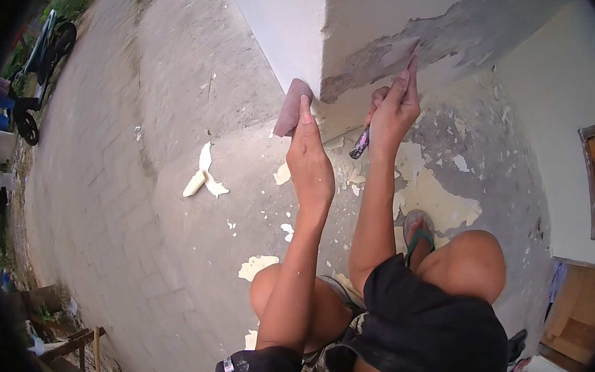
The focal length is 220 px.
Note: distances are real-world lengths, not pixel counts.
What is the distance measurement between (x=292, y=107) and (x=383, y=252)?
0.259 m

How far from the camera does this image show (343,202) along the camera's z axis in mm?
610

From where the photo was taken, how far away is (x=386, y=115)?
0.243 metres

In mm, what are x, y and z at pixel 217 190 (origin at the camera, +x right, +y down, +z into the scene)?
(-260, 16, 668)

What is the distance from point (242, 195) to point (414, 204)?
527 mm

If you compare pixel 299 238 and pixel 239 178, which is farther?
pixel 239 178

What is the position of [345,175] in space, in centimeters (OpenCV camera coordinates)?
(13.7, -3.0, 61.2)

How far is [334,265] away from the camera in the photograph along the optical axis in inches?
23.88

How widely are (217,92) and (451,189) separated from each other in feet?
2.960

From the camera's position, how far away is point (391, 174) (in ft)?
0.924

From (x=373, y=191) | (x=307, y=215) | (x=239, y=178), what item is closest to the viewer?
(x=307, y=215)

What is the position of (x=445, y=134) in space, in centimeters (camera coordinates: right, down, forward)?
(47.5, -16.4, 56.1)

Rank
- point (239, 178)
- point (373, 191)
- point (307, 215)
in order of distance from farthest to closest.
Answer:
point (239, 178), point (373, 191), point (307, 215)

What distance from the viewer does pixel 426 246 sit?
52.8 cm

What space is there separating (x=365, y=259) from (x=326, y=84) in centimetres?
26.8

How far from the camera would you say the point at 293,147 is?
0.854 feet

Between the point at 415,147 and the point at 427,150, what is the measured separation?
4.3 cm

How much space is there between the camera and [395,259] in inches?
12.04

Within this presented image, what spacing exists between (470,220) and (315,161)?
642 millimetres

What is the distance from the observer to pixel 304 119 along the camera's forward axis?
241mm

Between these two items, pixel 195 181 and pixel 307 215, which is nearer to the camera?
pixel 307 215

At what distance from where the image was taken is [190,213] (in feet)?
2.228
